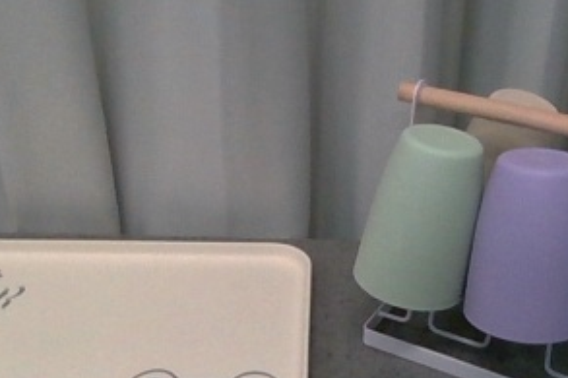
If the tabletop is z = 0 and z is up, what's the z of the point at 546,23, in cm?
It's 20.0cm up.
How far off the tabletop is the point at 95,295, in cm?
It's 0.0cm up.
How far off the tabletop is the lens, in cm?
It's 35.5cm up.
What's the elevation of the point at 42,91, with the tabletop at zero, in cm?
It's 14.7cm up.
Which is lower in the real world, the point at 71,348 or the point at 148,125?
It's the point at 71,348.
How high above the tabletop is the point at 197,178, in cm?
Its height is 6.3cm.
